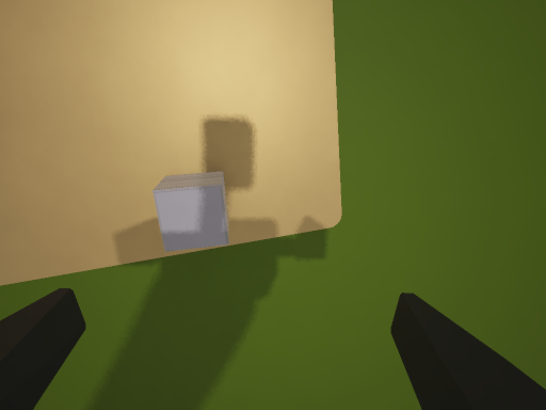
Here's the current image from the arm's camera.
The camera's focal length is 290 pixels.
Along the gripper's pointing direction, the cube at column 192, row 210 lies ahead of the fingertips by 0.079 m.
Aiming the tool tip at the point at column 528, row 8 without moving forward requires 0.181 m to the right and 0.101 m up.
For the fingers to point right at the point at column 368, row 64, the wrist-cam view says move up.
The point at column 528, row 8 lies ahead of the gripper tips, along the gripper axis, by 0.165 m.
In the photo, the point at column 368, row 64 is found to the right of the gripper.
